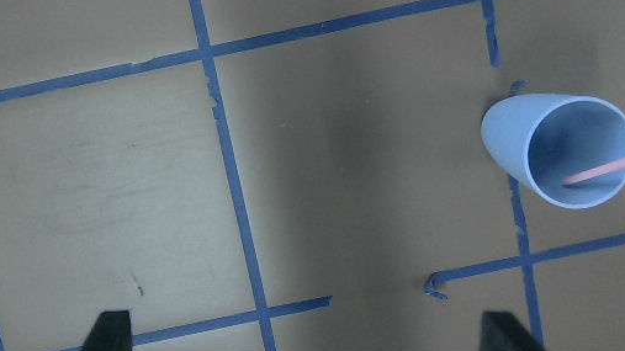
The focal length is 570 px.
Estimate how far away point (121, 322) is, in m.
0.139
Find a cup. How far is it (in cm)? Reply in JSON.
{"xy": [555, 154], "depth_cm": 47.4}
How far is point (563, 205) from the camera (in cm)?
39.8
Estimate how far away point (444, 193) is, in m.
0.502
